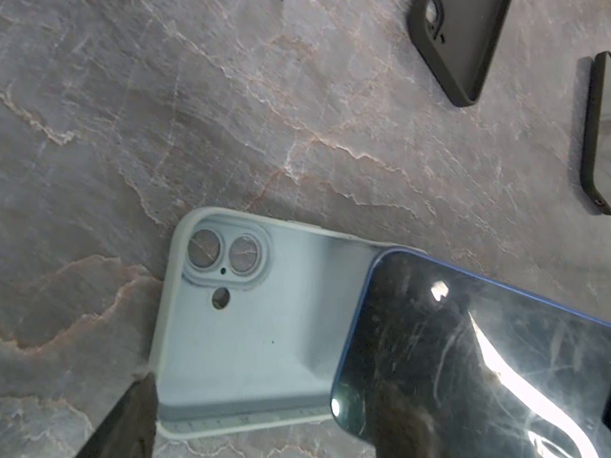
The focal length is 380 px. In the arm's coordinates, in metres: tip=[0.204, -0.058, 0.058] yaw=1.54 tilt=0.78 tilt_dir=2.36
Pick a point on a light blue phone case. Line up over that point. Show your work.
Light blue phone case: pixel (250, 345)
Spot straight below the gripper: (175, 338)
Gap right in the image ≈ 0.031 m
Gap up in the image ≈ -0.008 m
Image right, in the arm's axes = (cos(yaw), sin(yaw)) = (cos(1.54), sin(1.54)) = (0.031, 1.000)
Image up, in the arm's axes = (-sin(yaw), cos(yaw)) = (-1.000, 0.031)
Move = gap right * image right + gap up * image up = 0.031 * (0.031, 1.000) + (-0.008) * (-1.000, 0.031) = (0.009, 0.031) m
Goal = tip + move = (0.204, -0.058) + (0.009, 0.031) = (0.213, -0.027) m
Distance to move = sqrt(0.009^2 + 0.031^2) = 0.032 m
Lined up before moving (within 0.02 m)? 0.032 >= 0.02, so no
